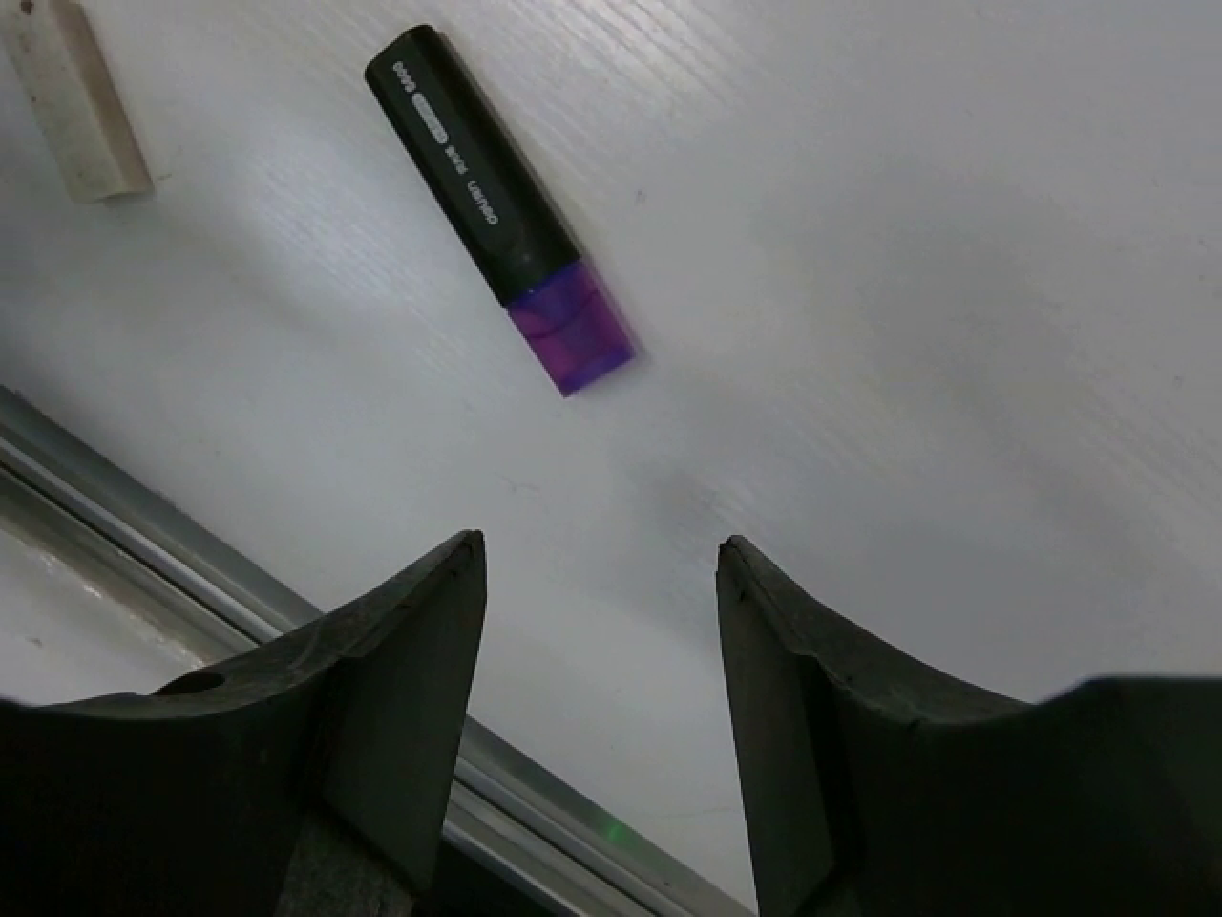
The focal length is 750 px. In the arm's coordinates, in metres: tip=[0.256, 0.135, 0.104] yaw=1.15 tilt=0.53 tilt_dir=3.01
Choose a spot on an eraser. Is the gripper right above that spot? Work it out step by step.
Eraser: pixel (48, 37)
Spot straight below the gripper: (659, 412)
Gap right in the picture ≈ -0.175 m
Gap up in the picture ≈ 0.106 m
Picture right, in the arm's axes = (cos(yaw), sin(yaw)) = (cos(1.15), sin(1.15)) = (0.408, 0.913)
Picture up, in the arm's axes = (-sin(yaw), cos(yaw)) = (-0.913, 0.408)
Move = gap right × picture right + gap up × picture up = -0.175 × (0.408, 0.913) + 0.106 × (-0.913, 0.408) = (-0.168, -0.117) m
Target = tip + move = (0.256, 0.135) + (-0.168, -0.117) = (0.088, 0.018) m
Distance to move = √((-0.168)² + (-0.117)²) = 0.205 m
Lined up (within 0.02 m)? 0.205 ≥ 0.02, so no
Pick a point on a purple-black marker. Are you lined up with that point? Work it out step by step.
Purple-black marker: pixel (516, 237)
Spot straight below the gripper: (659, 412)
Gap right in the picture ≈ -0.039 m
Gap up in the picture ≈ 0.053 m
Picture right, in the arm's axes = (cos(yaw), sin(yaw)) = (cos(1.15), sin(1.15)) = (0.408, 0.913)
Picture up, in the arm's axes = (-sin(yaw), cos(yaw)) = (-0.913, 0.408)
Move = gap right × picture right + gap up × picture up = -0.039 × (0.408, 0.913) + 0.053 × (-0.913, 0.408) = (-0.064, -0.014) m
Target = tip + move = (0.256, 0.135) + (-0.064, -0.014) = (0.192, 0.121) m
Distance to move = √((-0.064)² + (-0.014)²) = 0.066 m
Lined up (within 0.02 m)? 0.066 ≥ 0.02, so no
